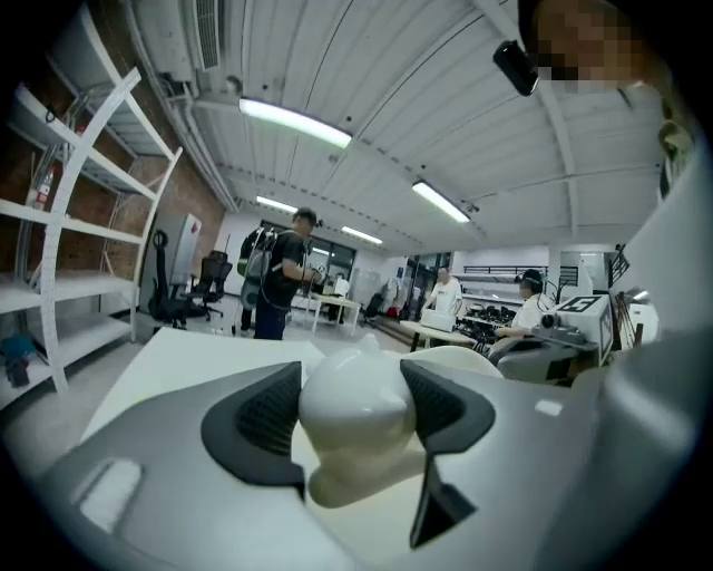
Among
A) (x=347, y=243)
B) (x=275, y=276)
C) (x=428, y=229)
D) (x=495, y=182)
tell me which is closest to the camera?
(x=275, y=276)

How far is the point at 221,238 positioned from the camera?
14.040 ft

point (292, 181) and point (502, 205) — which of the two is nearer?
point (502, 205)

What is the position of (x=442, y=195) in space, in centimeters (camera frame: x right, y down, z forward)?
(128.1, -128.4, 211.8)

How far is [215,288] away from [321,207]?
2996 mm

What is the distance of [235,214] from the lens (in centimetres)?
444.6

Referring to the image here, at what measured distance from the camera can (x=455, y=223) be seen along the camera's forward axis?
10.553ft

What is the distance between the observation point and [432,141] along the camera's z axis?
5.188 ft

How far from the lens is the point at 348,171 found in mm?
2577

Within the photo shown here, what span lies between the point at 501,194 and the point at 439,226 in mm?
1666

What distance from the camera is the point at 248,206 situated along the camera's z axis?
4562mm

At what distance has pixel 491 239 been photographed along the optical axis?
334.0 cm

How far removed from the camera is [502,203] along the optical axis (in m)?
2.107

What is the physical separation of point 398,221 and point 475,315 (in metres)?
2.748

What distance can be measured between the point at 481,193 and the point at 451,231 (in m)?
1.453

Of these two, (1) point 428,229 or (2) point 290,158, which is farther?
(1) point 428,229

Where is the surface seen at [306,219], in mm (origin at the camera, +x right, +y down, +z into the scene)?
(-406, -552, 1350)

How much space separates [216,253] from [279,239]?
2.014 m

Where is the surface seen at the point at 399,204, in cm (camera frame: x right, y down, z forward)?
(92.5, -164.3, 322.9)

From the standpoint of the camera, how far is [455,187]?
89.57 inches

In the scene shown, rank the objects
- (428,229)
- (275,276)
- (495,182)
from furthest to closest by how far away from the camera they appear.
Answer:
(428,229) → (495,182) → (275,276)

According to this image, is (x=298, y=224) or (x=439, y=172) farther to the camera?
(x=439, y=172)

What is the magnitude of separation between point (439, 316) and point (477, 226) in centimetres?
236.9
